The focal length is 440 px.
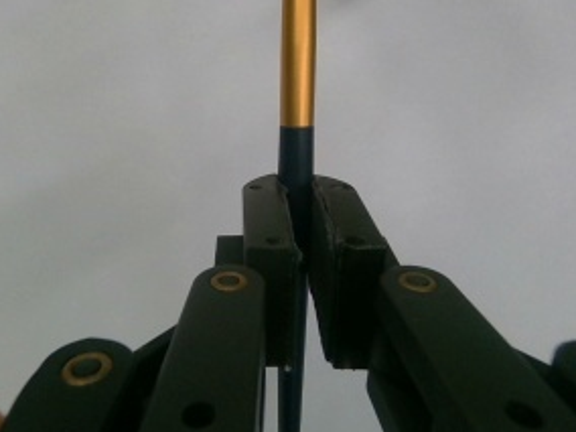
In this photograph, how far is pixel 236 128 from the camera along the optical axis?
17.5 centimetres

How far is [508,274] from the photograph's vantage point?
0.191 meters

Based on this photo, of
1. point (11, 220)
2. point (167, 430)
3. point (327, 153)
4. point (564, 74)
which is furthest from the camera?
point (564, 74)

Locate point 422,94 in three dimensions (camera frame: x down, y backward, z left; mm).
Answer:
(-53, -195, -58)

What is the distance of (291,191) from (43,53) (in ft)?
0.439

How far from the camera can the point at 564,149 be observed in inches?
8.13

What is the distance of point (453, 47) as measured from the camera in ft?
0.663

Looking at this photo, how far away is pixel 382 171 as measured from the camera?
18.6 centimetres

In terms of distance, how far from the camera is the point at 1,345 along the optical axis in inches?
5.77

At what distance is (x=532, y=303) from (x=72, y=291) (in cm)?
18.3

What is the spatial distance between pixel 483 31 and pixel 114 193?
17.8 cm

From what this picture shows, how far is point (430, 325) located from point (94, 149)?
143 mm

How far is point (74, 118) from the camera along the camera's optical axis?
163 mm

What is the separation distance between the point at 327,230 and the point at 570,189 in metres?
0.169

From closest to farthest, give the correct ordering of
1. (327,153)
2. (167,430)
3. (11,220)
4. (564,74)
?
(167,430) < (11,220) < (327,153) < (564,74)

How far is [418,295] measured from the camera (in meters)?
0.070

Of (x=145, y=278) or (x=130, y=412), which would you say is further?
(x=145, y=278)

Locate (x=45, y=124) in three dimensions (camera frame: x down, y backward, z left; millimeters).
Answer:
(-35, -160, 93)

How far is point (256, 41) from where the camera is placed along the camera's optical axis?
183mm

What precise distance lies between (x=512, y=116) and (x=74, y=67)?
0.617 ft

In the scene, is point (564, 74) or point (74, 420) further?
point (564, 74)

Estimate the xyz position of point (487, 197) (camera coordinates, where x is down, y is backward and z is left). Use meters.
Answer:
(-0.008, -0.195, -0.085)
